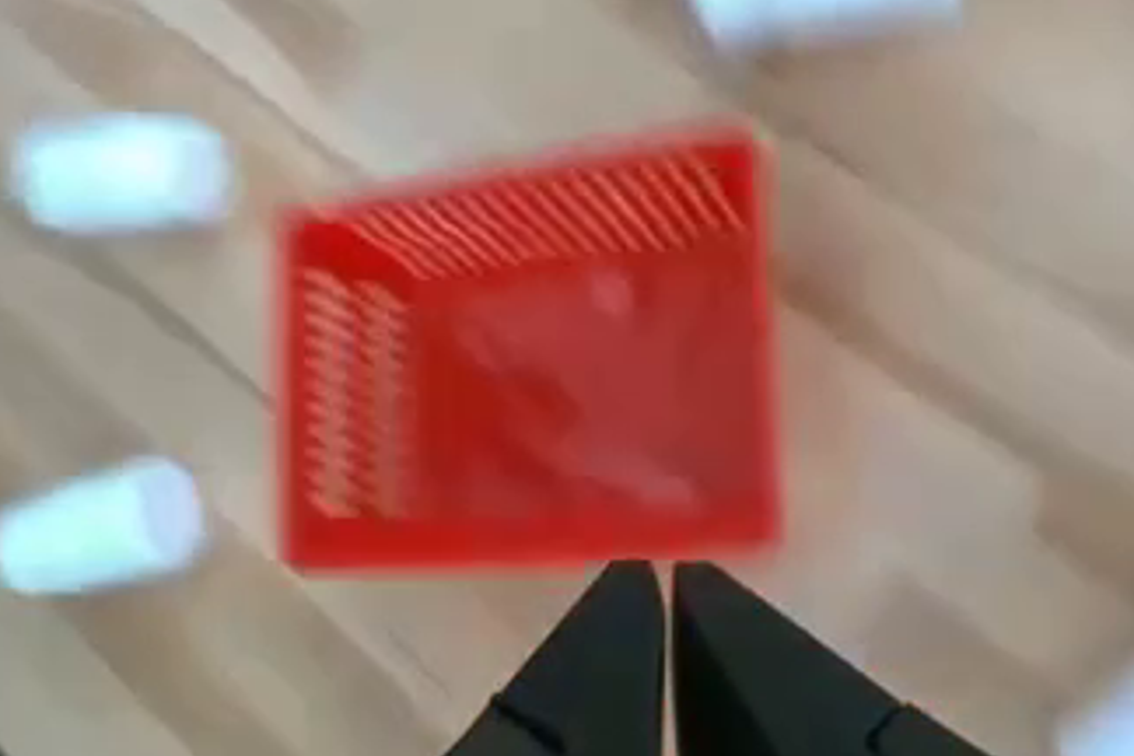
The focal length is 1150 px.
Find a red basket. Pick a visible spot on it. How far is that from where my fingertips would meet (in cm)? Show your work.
Where the fingertips would meet: at (688, 622), depth ≈ 10.9 cm
Red basket: at (526, 306), depth ≈ 37.8 cm
Ahead = object depth - fingertip depth = 37.8 - 10.9 = 26.9 cm
Right of the fingertips ≈ -2.7 cm
Down from the fingertips ≈ -5.9 cm
Distance = sqrt(ahead^2 + right^2 + down^2) = sqrt(26.9^2 + (-2.7)^2 + (-5.9)^2) = 27.7 cm
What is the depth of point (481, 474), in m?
0.380
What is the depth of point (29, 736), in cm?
44.7
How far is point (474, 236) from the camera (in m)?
0.360
